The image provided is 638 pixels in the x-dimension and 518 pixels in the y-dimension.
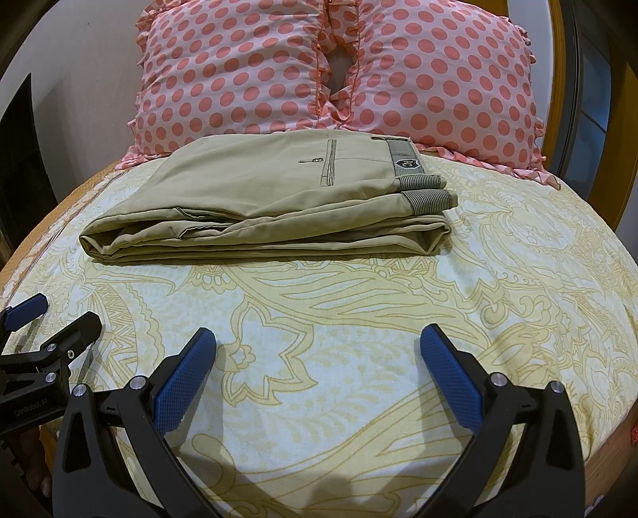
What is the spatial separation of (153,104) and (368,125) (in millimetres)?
433

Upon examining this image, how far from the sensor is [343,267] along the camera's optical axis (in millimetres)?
152

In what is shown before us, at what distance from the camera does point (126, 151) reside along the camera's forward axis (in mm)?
524

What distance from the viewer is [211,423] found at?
0.08 metres

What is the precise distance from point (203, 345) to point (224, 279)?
0.182ft

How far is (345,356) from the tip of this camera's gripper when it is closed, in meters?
0.03

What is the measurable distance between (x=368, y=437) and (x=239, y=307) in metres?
0.09

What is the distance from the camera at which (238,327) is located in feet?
0.39

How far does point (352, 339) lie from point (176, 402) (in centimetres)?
8.3

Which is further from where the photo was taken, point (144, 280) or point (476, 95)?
point (476, 95)

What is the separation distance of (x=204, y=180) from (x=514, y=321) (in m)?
0.28

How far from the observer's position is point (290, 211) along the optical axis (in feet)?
0.52

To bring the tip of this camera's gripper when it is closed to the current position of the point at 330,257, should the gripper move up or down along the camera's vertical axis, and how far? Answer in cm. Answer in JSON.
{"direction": "up", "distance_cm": 3.9}

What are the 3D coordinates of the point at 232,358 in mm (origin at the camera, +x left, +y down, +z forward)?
(41, 47, 106)

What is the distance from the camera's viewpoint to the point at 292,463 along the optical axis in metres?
0.07

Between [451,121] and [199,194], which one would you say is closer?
[199,194]

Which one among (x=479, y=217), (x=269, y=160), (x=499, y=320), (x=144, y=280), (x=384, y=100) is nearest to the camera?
(x=499, y=320)

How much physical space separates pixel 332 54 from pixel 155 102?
1.237ft

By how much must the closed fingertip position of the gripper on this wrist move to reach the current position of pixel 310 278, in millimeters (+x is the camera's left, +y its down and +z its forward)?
(6, -26, 16)

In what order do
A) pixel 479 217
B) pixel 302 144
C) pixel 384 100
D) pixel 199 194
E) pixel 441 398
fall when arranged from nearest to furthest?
pixel 441 398, pixel 199 194, pixel 479 217, pixel 302 144, pixel 384 100

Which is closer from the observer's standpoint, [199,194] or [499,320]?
[499,320]

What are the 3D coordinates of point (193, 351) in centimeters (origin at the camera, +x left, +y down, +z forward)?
(5.1, 3.7, 8.6)

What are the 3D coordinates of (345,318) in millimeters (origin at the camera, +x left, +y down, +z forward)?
(-14, 30, 124)

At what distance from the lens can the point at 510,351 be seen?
94 mm

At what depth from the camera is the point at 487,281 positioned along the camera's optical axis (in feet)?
0.43

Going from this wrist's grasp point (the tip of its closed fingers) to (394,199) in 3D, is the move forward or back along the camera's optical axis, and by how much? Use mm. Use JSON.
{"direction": "forward", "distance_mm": 21}

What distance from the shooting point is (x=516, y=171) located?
1.052 ft
